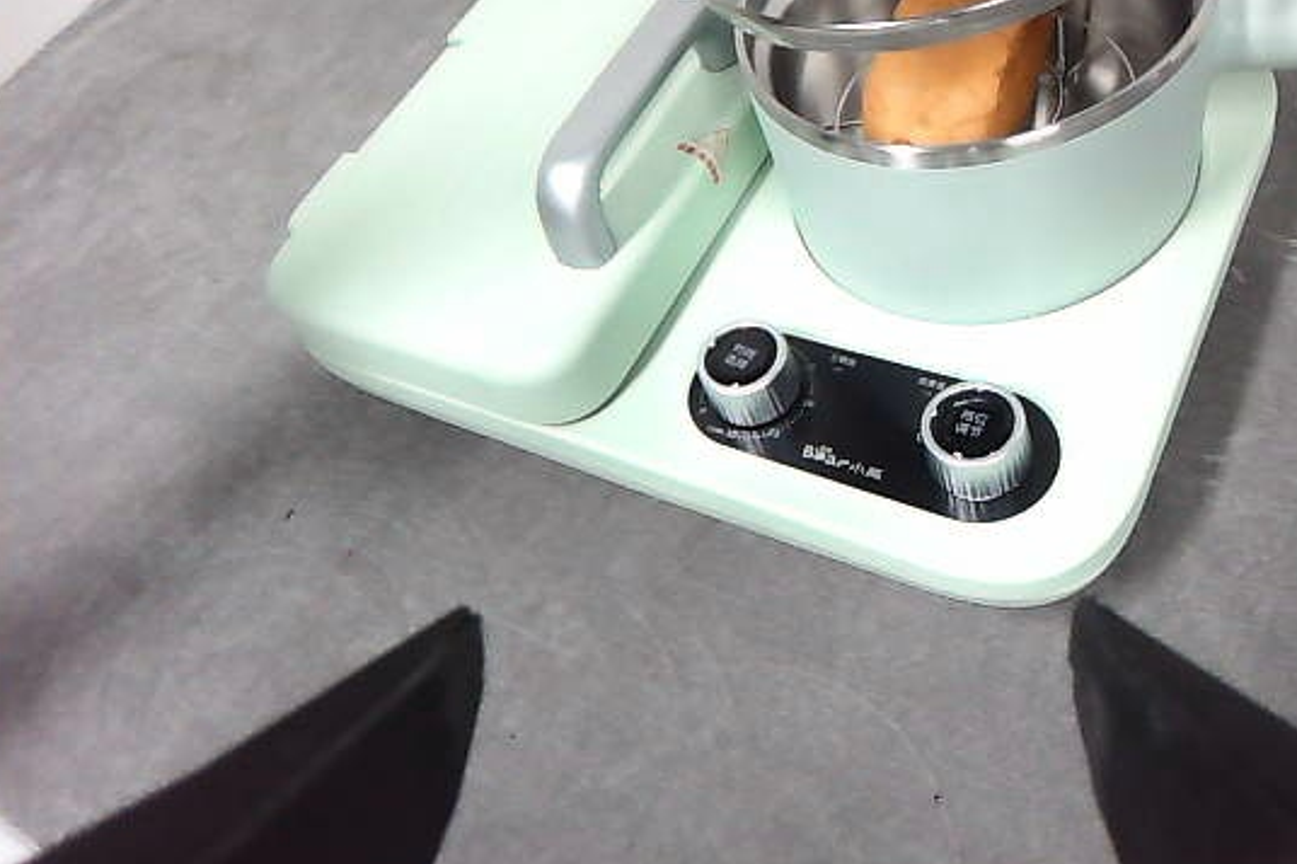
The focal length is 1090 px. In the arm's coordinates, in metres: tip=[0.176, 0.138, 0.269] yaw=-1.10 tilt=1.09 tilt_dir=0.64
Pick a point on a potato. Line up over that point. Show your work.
Potato: pixel (961, 52)
Spot straight below the gripper: below the picture
Offset right in the picture: about 0.029 m
Offset up in the picture: about 0.251 m
Picture right, in the arm's axes = (cos(yaw), sin(yaw)) = (cos(-1.10), sin(-1.10)) = (0.454, -0.891)
Picture up, in the arm's axes = (-sin(yaw), cos(yaw)) = (0.891, 0.454)
Move = offset right * picture right + offset up * picture up = 0.029 * (0.454, -0.891) + 0.251 * (0.891, 0.454) = (0.237, 0.088) m
Target = tip + move = (0.176, 0.138) + (0.237, 0.088) = (0.413, 0.226) m
Distance to move = sqrt(0.237^2 + 0.088^2) = 0.253 m
Already lined up (within 0.02 m)? 0.253 >= 0.02, so no
